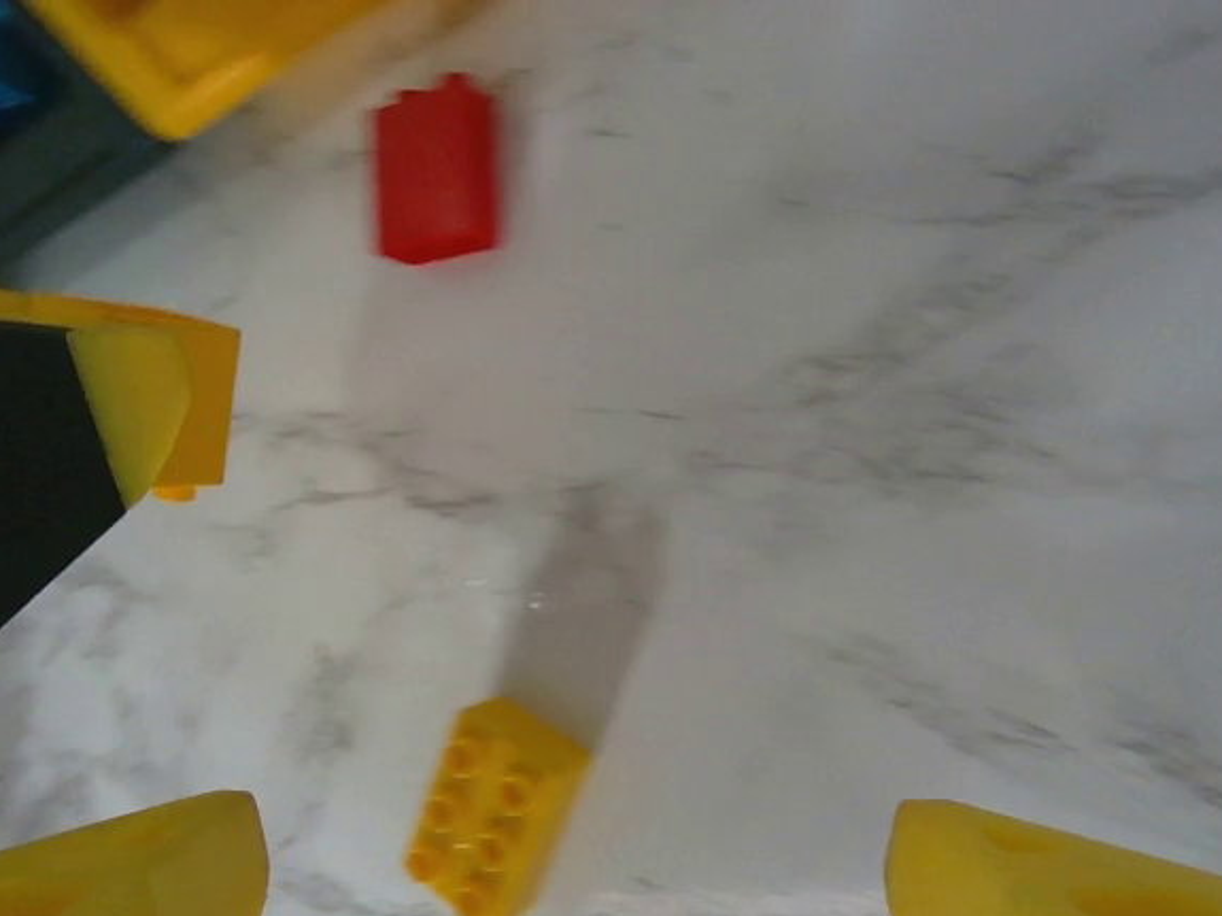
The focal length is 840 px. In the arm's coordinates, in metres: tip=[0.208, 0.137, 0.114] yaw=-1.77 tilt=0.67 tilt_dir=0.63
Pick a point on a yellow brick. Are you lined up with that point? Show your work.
Yellow brick: pixel (508, 781)
Where the gripper would land if lowered straight down: (817, 683)
Error right in the picture ≈ -0.065 m
Error up in the picture ≈ -0.025 m
Picture right, in the arm's axes = (cos(yaw), sin(yaw)) = (cos(-1.77), sin(-1.77)) = (-0.198, -0.980)
Picture up, in the arm's axes = (-sin(yaw), cos(yaw)) = (0.980, -0.198)
Move = error right × picture right + error up × picture up = -0.065 × (-0.198, -0.980) + (-0.025) × (0.980, -0.198) = (-0.012, 0.069) m
New position = tip + move = (0.208, 0.137) + (-0.012, 0.069) = (0.196, 0.206) m
Distance to move = √((-0.012)² + 0.069²) = 0.070 m
Lined up (within 0.02 m)? 0.070 ≥ 0.02, so no
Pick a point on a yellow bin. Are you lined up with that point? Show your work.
Yellow bin: pixel (181, 62)
Where the gripper would land if lowered straight down: (817, 683)
Error right in the picture ≈ -0.153 m
Error up in the picture ≈ 0.157 m
Picture right, in the arm's axes = (cos(yaw), sin(yaw)) = (cos(-1.77), sin(-1.77)) = (-0.198, -0.980)
Picture up, in the arm's axes = (-sin(yaw), cos(yaw)) = (0.980, -0.198)
Move = error right × picture right + error up × picture up = -0.153 × (-0.198, -0.980) + 0.157 × (0.980, -0.198) = (0.184, 0.119) m
New position = tip + move = (0.208, 0.137) + (0.184, 0.119) = (0.392, 0.256) m
Distance to move = √(0.184² + 0.119²) = 0.219 m
Lined up (within 0.02 m)? 0.219 ≥ 0.02, so no
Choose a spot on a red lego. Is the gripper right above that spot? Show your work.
Red lego: pixel (436, 154)
Where the gripper would land if lowered straight down: (817, 683)
Error right in the picture ≈ -0.087 m
Error up in the picture ≈ 0.126 m
Picture right, in the arm's axes = (cos(yaw), sin(yaw)) = (cos(-1.77), sin(-1.77)) = (-0.198, -0.980)
Picture up, in the arm's axes = (-sin(yaw), cos(yaw)) = (0.980, -0.198)
Move = error right × picture right + error up × picture up = -0.087 × (-0.198, -0.980) + 0.126 × (0.980, -0.198) = (0.141, 0.060) m
New position = tip + move = (0.208, 0.137) + (0.141, 0.060) = (0.349, 0.197) m
Distance to move = √(0.141² + 0.060²) = 0.153 m
Lined up (within 0.02 m)? 0.153 ≥ 0.02, so no
